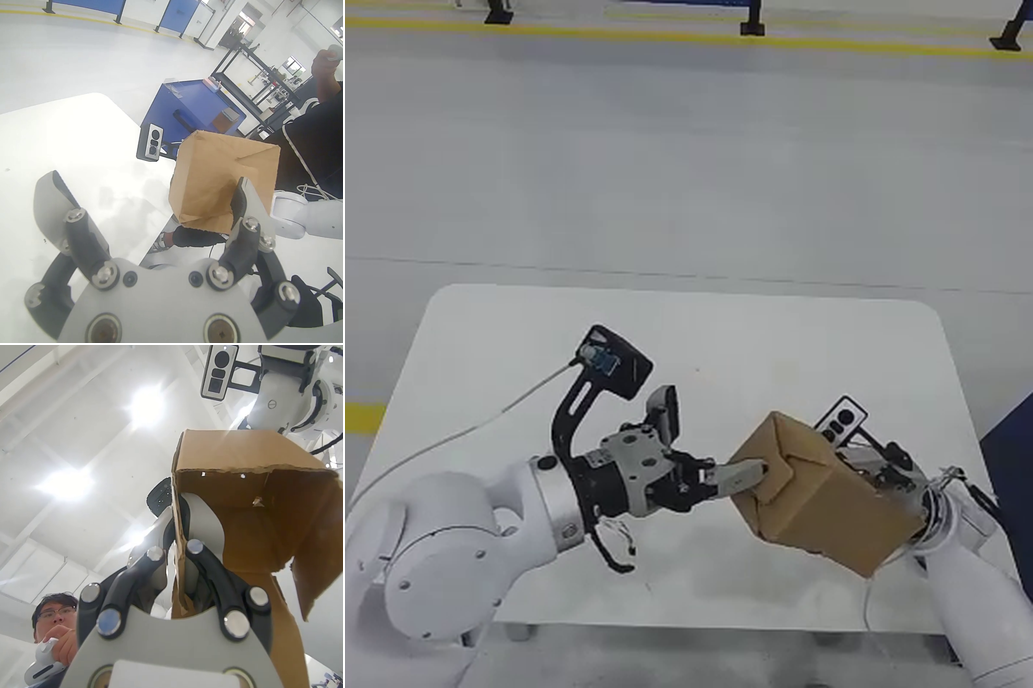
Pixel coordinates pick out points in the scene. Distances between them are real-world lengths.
* **dist pixel (x=6, y=379) to pixel (x=237, y=547):** 4.39 m.
* **estimated depth of pixel (x=6, y=379):** 2.53 m.
* **Euclidean distance pixel (x=32, y=417) to pixel (x=70, y=381):** 1.04 m.
* **pixel (x=209, y=418) to pixel (x=32, y=417) depth separation:** 0.75 m.
* **pixel (x=70, y=381) camera range:** 3.14 m.
* **pixel (x=237, y=547) or pixel (x=9, y=669) farther away:** Pixel (x=9, y=669).
* **Euclidean pixel (x=103, y=461)–pixel (x=209, y=418):** 2.64 m.
* **pixel (x=103, y=461) depth from viewpoint:** 3.83 m.
